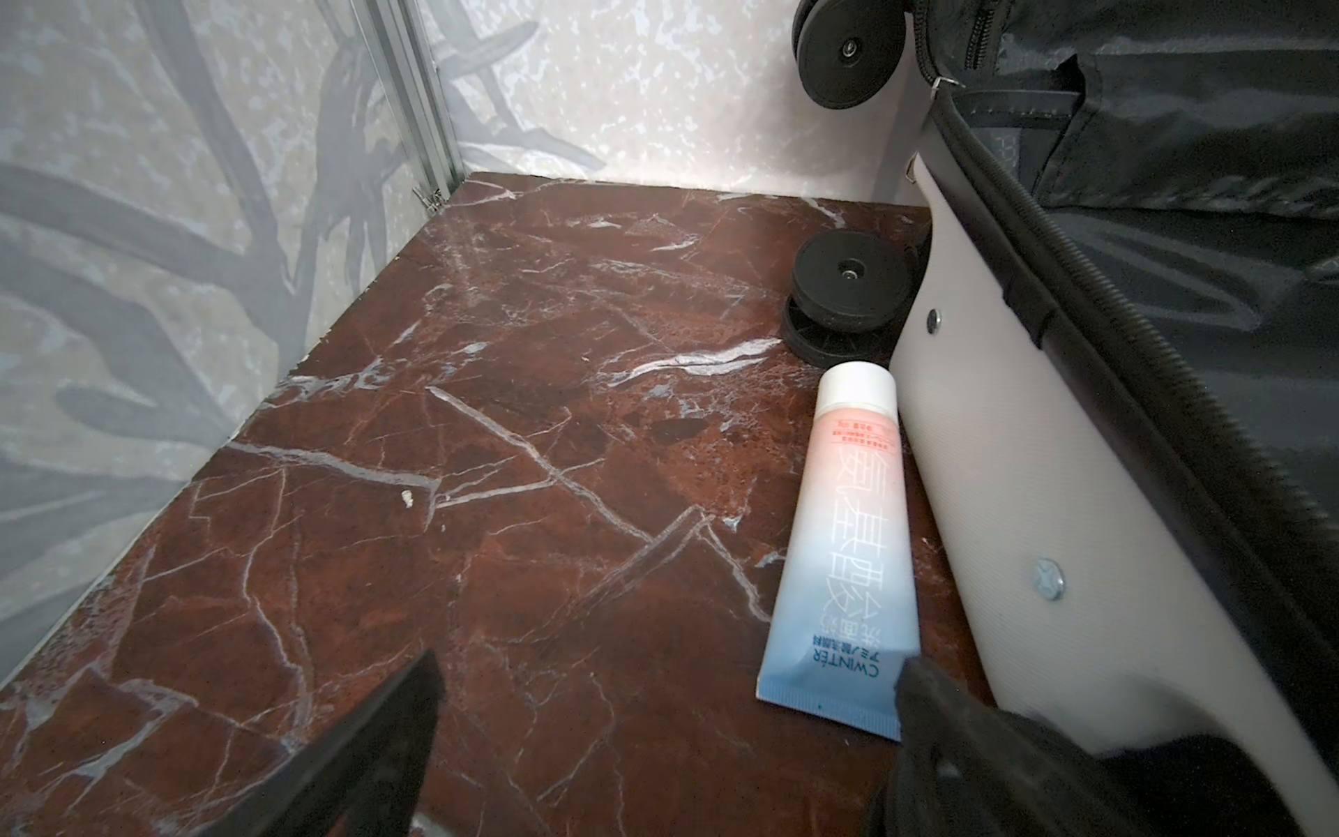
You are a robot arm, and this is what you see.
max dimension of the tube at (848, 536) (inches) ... 5
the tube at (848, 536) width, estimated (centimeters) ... 4
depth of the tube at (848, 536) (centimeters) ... 17
